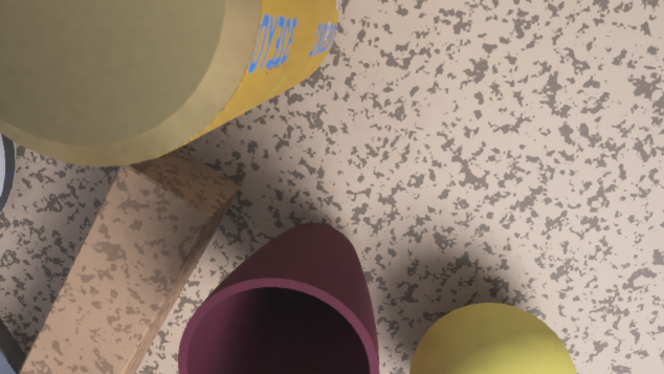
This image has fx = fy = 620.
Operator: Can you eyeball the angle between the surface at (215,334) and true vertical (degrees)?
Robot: 5
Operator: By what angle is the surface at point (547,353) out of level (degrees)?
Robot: 63
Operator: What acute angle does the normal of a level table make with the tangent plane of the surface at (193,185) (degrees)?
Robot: 0
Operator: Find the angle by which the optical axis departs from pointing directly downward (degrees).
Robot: 15
